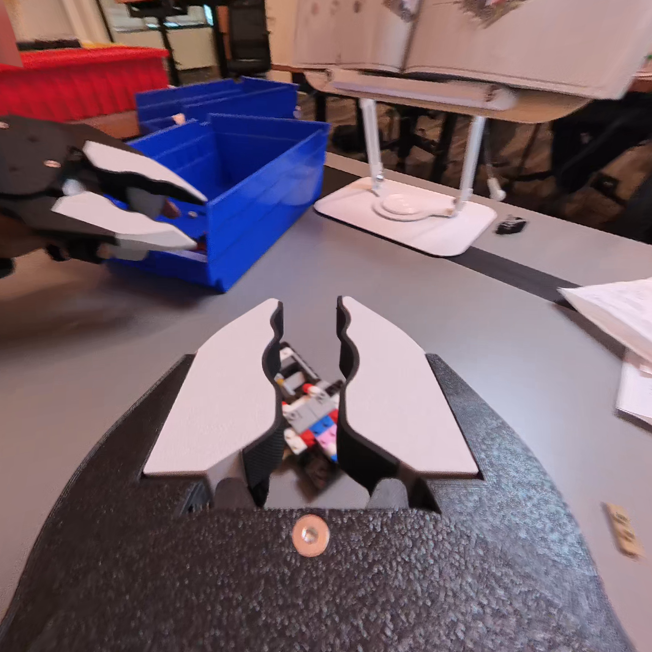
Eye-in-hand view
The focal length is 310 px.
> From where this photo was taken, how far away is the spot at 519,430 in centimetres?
22.4
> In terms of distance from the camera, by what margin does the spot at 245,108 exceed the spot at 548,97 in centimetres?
33.5
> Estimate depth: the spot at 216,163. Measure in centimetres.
50.7
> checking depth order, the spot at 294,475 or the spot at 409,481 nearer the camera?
spot at 409,481
